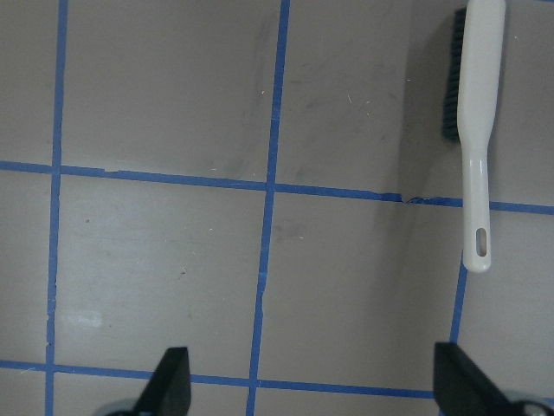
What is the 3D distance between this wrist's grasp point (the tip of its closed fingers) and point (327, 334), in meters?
0.341

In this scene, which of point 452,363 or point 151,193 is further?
point 151,193

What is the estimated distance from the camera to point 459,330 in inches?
19.22

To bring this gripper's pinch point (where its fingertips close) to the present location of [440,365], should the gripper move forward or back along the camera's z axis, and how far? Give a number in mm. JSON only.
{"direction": "back", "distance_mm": 20}

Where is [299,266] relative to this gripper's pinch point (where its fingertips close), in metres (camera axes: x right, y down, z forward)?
(0.012, 0.009, 0.314)

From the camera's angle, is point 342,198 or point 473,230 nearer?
point 473,230

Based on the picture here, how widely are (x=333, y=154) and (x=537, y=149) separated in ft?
0.775

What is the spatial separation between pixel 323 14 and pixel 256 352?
39.6cm

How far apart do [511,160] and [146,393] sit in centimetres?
47.8

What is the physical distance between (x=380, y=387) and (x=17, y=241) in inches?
18.33

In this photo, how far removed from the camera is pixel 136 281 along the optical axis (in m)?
0.472

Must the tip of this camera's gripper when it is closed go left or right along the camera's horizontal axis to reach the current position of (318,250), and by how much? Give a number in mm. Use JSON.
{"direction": "right", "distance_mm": 36}

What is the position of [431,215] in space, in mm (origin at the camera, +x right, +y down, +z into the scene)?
(179, 7, 470)

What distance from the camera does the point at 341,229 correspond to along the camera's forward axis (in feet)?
1.541

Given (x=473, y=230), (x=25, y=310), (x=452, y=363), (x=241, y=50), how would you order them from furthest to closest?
(x=25, y=310) > (x=241, y=50) > (x=473, y=230) > (x=452, y=363)

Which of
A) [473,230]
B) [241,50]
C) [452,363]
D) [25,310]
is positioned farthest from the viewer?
[25,310]

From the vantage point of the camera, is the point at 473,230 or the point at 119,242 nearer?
the point at 473,230

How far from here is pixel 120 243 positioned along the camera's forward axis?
18.34 inches

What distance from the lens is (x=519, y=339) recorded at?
1.611 feet

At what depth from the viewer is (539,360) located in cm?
49.5

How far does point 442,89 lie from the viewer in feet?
1.486

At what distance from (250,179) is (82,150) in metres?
0.192

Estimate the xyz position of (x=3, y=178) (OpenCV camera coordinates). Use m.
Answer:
(-0.312, -0.035, 0.454)

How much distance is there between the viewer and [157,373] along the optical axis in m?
0.126

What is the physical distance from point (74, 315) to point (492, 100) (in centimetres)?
51.7

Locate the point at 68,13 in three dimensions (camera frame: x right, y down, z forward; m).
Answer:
(-0.227, -0.213, 0.434)

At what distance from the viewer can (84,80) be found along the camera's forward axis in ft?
1.453
